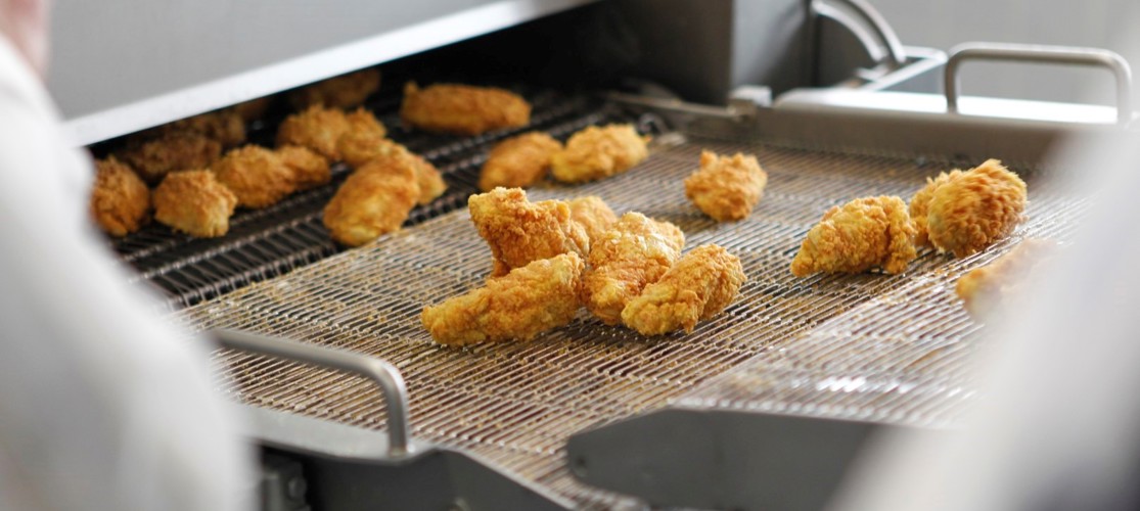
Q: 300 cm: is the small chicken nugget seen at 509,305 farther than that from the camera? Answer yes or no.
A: No
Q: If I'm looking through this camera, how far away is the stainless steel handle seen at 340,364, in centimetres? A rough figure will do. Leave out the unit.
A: 102
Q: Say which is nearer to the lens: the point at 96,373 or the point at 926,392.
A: point at 96,373
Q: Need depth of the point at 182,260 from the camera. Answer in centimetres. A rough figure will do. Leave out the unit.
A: 138
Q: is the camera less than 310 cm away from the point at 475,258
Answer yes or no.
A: Yes
